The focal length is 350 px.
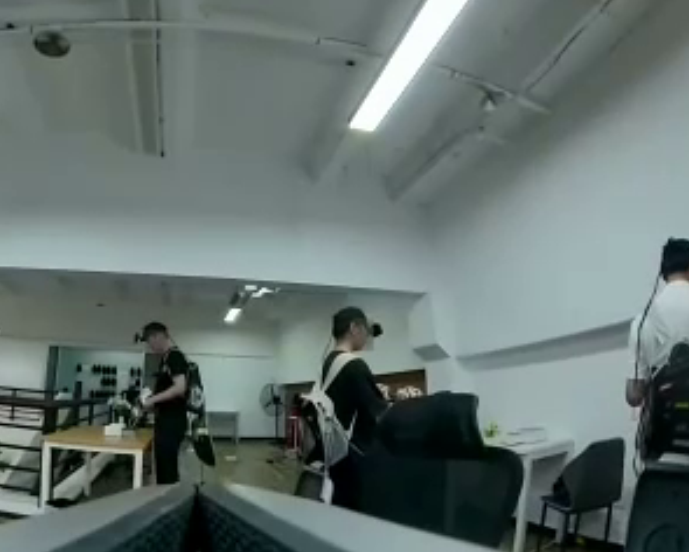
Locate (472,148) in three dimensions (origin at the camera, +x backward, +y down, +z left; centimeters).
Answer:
(-330.2, -111.9, -118.8)

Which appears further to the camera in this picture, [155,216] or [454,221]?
[454,221]

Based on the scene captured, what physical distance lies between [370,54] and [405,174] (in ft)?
5.91

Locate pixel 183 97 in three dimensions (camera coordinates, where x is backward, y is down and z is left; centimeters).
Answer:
(-246.1, -145.9, 116.0)

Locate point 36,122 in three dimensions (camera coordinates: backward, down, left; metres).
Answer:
(-2.331, -1.573, 2.703)

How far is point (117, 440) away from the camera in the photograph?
2109 millimetres

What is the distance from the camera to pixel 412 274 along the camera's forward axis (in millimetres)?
3816

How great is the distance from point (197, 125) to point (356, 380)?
2603 mm

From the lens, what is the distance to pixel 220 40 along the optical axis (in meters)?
2.21

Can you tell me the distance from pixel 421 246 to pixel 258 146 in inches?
78.07

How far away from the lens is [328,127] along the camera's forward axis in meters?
3.25

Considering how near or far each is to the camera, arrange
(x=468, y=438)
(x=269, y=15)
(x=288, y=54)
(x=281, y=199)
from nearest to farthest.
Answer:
(x=468, y=438)
(x=269, y=15)
(x=288, y=54)
(x=281, y=199)

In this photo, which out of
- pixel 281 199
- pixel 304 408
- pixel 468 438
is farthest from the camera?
pixel 281 199

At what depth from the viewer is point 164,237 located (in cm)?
280.1

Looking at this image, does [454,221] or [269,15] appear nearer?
[269,15]

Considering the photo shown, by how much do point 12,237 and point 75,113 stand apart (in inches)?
51.29

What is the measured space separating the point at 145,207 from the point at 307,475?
2.57 metres

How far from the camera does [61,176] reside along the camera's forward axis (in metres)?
2.52

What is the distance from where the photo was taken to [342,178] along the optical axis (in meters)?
3.83

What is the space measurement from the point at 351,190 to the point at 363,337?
2122 millimetres

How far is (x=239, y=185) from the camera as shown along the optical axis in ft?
10.78

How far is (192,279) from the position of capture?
290.0cm

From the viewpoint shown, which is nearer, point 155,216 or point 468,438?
point 468,438
